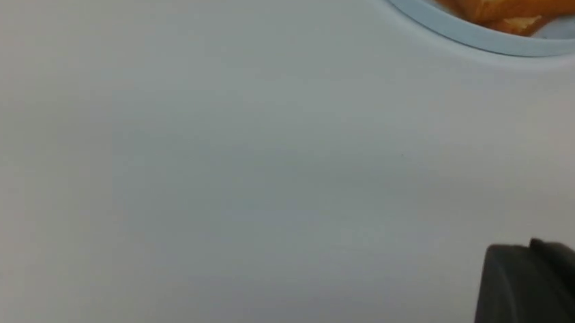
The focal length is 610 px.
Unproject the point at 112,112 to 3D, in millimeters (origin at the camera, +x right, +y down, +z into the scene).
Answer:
(-79, -22, 277)

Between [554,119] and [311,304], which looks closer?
[311,304]

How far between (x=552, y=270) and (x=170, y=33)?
255 mm

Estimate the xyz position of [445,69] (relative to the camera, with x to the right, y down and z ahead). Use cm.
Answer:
(8.9, -5.2, 34.6)

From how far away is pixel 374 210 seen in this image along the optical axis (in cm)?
27.0

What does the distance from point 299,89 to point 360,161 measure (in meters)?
0.052

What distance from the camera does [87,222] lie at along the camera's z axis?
0.784ft

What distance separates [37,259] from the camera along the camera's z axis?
22.5 centimetres

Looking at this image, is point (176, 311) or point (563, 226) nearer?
point (176, 311)

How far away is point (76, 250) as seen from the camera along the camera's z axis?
23.1 centimetres

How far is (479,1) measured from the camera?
0.338 m

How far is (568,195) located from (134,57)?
22.2cm

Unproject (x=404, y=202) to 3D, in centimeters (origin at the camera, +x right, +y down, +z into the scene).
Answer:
(5.2, 1.8, 27.7)

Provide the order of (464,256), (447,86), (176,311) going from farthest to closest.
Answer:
(447,86) → (464,256) → (176,311)

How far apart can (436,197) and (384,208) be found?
0.028 metres

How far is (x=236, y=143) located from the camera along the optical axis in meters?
0.280

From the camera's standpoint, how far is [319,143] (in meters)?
0.290

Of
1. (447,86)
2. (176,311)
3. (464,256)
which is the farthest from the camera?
(447,86)

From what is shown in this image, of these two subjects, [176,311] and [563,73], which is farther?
[563,73]

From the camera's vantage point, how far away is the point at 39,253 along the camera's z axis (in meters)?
0.227

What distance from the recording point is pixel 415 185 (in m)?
0.284

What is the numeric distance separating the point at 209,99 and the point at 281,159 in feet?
0.157

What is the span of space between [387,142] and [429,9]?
9.7cm
